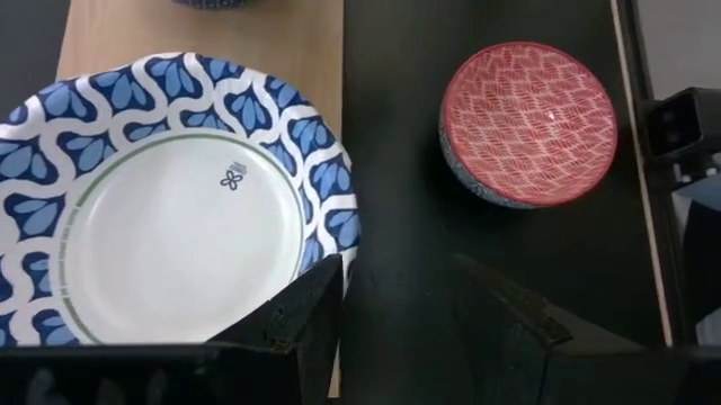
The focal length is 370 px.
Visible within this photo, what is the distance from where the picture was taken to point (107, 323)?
180mm

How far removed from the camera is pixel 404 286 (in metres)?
0.27

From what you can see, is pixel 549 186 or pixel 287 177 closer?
pixel 287 177

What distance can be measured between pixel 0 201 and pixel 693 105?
427 mm

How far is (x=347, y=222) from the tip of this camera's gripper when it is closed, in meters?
0.06

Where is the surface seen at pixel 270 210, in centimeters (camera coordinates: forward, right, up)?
(20.8, -5.3, -0.3)

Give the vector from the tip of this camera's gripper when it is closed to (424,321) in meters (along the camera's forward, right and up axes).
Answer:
(0.159, 0.034, -0.065)

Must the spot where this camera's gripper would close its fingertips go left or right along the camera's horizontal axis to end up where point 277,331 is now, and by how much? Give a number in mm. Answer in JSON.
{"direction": "left", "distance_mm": 25}

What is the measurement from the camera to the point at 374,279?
272mm

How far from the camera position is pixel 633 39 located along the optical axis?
1.096 feet

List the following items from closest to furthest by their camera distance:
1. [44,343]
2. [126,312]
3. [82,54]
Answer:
[44,343]
[126,312]
[82,54]

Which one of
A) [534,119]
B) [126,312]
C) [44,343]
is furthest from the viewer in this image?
[534,119]

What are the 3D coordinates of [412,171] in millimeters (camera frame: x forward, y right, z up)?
(292, 39, 28)

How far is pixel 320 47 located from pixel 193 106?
10.7cm

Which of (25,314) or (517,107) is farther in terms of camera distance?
(517,107)

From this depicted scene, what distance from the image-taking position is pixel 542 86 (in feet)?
0.93

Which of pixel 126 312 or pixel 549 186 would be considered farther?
pixel 549 186

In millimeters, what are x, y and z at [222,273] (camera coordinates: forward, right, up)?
(200, -77, -37)

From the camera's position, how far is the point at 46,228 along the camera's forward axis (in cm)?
18.3

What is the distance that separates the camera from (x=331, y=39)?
263 mm

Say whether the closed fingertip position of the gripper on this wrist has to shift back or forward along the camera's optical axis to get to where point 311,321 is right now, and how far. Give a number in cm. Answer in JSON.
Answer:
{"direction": "back", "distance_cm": 4.3}

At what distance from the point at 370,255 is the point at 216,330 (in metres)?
0.12

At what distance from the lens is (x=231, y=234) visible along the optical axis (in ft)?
0.67

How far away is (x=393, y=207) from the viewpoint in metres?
0.28

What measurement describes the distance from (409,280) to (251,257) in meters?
0.12

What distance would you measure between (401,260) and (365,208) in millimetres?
48

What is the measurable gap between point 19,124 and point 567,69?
330 mm
